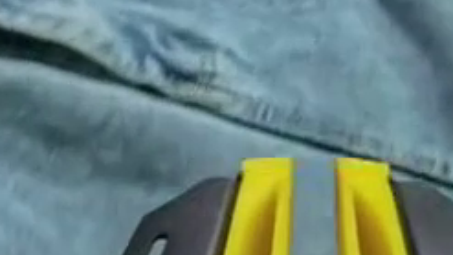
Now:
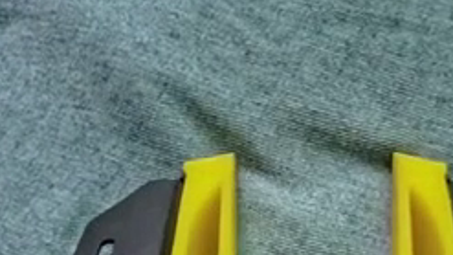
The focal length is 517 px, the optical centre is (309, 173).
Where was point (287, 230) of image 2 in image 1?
out of view
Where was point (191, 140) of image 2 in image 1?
out of view
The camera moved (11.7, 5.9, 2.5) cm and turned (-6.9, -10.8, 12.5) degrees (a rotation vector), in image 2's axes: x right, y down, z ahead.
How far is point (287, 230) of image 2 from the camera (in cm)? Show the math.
Same point in image 1: out of view, so can't triangulate
Estimated depth ≈ 16.1 cm
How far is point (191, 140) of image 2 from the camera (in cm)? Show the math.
Same point in image 1: out of view, so can't triangulate
Estimated depth ≈ 17.8 cm
